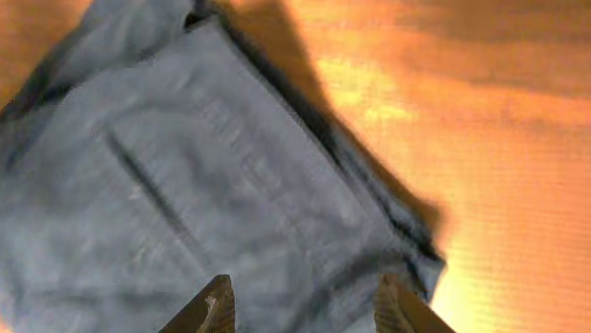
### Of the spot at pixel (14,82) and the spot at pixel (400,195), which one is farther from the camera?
spot at pixel (14,82)

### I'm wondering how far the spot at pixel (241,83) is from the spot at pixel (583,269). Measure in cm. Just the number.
22.3

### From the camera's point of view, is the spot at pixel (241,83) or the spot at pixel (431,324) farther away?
spot at pixel (241,83)

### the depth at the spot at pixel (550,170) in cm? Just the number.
20.7

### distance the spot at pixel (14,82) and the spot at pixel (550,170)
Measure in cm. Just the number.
36.5

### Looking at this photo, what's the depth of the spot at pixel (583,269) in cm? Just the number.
20.8

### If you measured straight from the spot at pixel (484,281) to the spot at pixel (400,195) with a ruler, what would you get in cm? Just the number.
7.0

